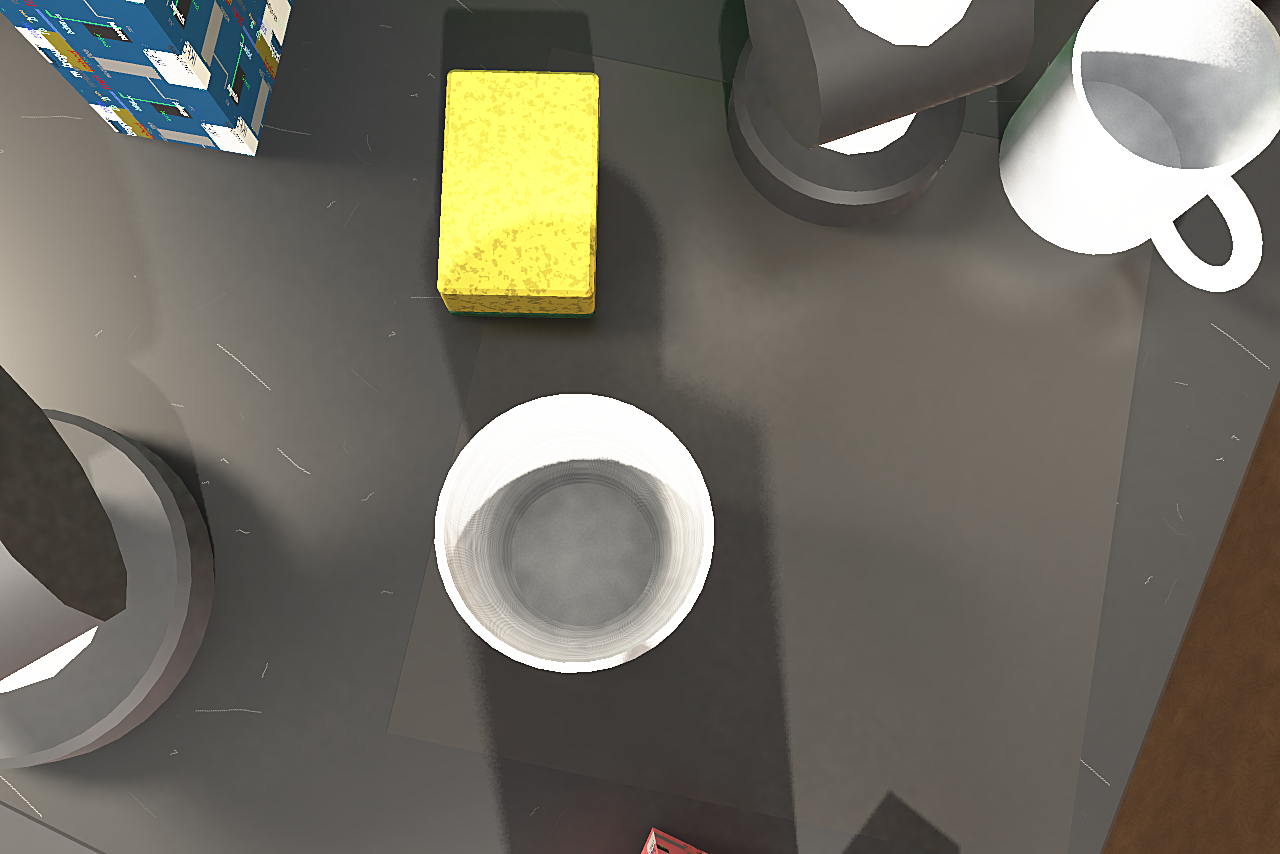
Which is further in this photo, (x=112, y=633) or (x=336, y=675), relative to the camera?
(x=336, y=675)

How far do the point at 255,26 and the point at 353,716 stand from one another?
11.08 inches

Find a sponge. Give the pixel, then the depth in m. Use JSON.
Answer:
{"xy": [520, 194], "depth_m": 0.493}

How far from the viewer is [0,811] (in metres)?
1.170

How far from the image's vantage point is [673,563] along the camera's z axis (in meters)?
0.452

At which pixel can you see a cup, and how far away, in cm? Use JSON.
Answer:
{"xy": [574, 533], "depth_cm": 50.0}

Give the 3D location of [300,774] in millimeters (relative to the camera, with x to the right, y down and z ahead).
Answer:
(-133, 136, 486)

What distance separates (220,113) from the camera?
0.488 m

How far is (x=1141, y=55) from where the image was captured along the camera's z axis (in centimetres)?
51.2

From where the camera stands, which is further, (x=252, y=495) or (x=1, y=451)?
(x=252, y=495)

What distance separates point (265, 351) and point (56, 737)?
0.168 meters

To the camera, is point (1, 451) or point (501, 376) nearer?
point (1, 451)

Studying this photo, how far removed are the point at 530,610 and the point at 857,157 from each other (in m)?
0.223

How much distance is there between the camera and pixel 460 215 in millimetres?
491

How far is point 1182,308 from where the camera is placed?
527mm

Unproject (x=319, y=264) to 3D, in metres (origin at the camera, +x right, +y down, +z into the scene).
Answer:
(-0.135, -0.069, 0.523)

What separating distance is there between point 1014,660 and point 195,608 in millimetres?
323

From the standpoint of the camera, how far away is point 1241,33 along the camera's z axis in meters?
0.467

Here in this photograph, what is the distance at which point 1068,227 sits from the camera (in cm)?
51.1
